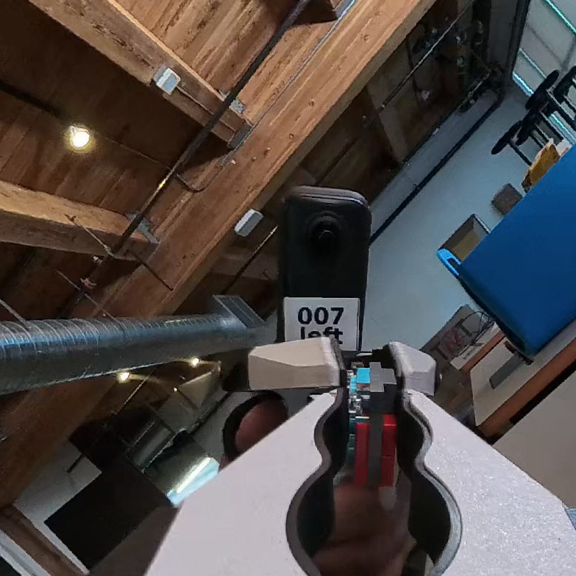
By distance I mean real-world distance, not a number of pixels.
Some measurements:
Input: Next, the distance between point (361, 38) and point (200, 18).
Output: 126cm.
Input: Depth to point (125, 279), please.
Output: 542cm.
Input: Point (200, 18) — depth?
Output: 451cm.
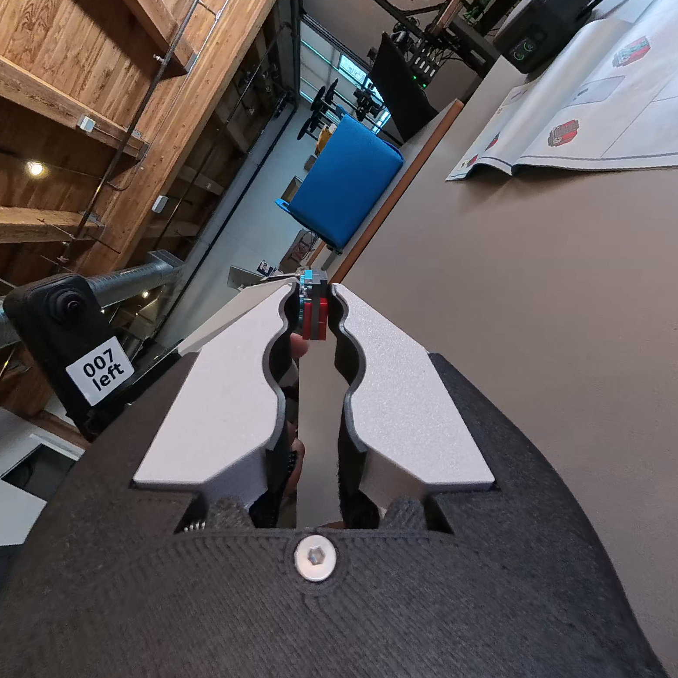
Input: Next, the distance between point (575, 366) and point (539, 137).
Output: 21cm.
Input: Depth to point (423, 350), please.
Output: 10cm.
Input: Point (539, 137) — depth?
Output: 27cm.
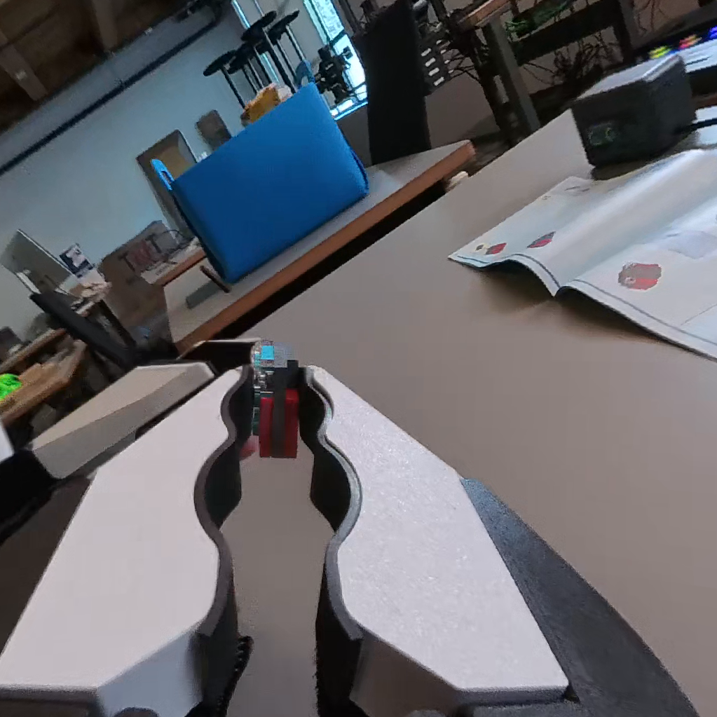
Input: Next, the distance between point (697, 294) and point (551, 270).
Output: 10cm.
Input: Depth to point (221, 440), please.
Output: 10cm.
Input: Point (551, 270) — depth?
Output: 39cm.
